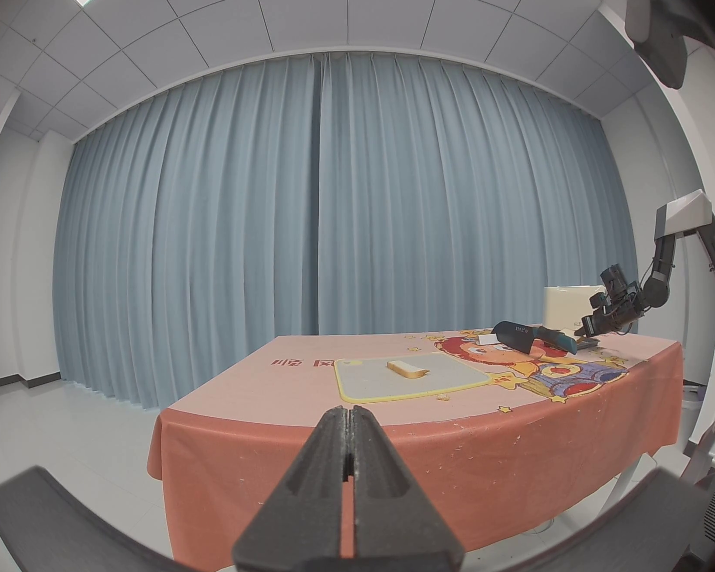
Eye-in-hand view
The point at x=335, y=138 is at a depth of one hundred thirty-two centimetres.
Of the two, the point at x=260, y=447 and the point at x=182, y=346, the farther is the point at x=182, y=346.
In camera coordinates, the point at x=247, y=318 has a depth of one hundred twenty-eight centimetres.
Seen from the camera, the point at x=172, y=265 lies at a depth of one hundred twenty-five centimetres.
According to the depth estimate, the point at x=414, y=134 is one hundred thirty-six centimetres from the camera.
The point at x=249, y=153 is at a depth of one hundred twenty-seven centimetres.
